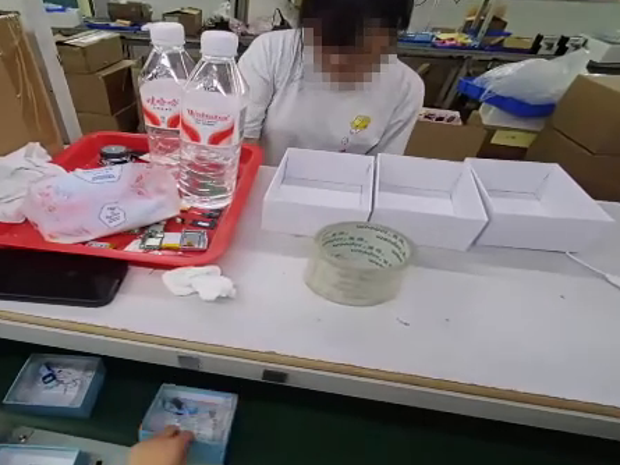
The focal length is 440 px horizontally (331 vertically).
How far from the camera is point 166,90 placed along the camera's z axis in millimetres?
448

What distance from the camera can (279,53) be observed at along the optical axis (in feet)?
3.079

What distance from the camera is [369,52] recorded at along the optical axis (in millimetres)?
848

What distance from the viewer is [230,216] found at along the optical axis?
47.8 centimetres

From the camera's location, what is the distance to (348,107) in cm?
101.8

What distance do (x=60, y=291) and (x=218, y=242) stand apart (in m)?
0.168

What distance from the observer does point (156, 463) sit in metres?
0.473

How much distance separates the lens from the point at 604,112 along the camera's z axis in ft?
7.145

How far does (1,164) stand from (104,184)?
5.38 inches

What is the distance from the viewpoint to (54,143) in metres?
0.531

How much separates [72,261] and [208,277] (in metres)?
0.142

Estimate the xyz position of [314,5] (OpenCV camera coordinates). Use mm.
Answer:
(-3, -485, 769)

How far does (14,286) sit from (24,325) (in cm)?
7.1

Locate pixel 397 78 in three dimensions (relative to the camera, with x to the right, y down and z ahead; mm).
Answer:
(173, -429, 1027)

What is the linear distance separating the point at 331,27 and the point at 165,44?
0.450 m

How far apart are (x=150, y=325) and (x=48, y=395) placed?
0.555m

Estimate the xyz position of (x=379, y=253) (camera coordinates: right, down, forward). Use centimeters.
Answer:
(6.4, 2.9, 45.5)

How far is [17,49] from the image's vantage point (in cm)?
44.1
